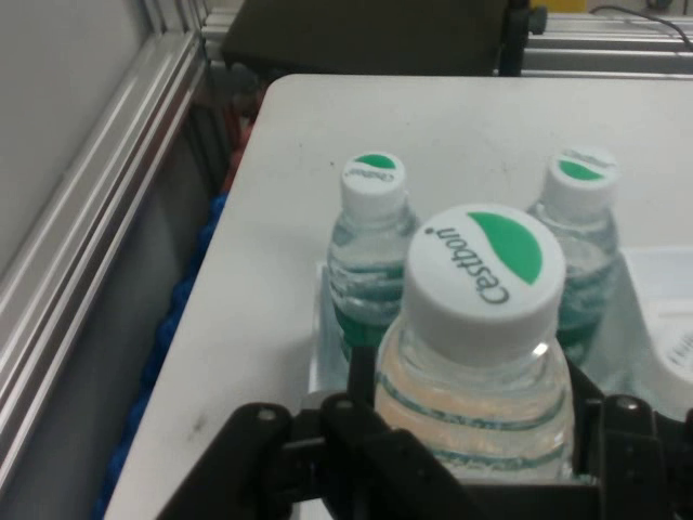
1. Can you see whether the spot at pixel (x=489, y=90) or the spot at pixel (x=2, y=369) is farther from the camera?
the spot at pixel (x=489, y=90)
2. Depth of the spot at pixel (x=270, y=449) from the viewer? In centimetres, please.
~12.3 centimetres
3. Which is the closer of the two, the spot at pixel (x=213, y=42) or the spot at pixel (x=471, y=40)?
the spot at pixel (x=471, y=40)
